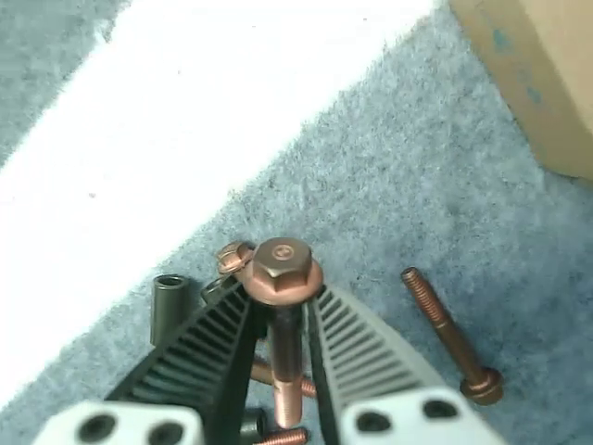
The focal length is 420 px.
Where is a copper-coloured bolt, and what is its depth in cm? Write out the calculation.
Pixel: (483, 382)
Edge pixels: (413, 296), (495, 402)
Size in the image = √((495 − 413)² + (402 − 296)²) = 134 px
Actual size ≈ 6.2 cm
Distance from the camera = focal length × actual size ÷ size in the image = 420 × 6.2 ÷ 134 = 19.4 cm
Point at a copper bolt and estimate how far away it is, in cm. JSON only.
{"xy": [260, 368], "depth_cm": 21.4}
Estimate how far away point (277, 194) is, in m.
0.202
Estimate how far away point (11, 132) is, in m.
0.210
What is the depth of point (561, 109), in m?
0.141
